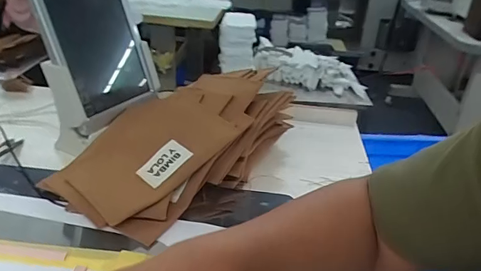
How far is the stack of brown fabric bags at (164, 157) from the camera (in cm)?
52.1
